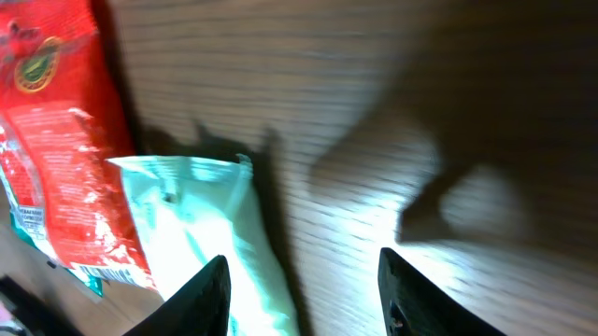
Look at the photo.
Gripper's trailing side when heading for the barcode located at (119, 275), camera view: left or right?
right
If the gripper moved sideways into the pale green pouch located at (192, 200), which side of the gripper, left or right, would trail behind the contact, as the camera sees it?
right
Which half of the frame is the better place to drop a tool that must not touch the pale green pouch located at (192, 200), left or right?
right
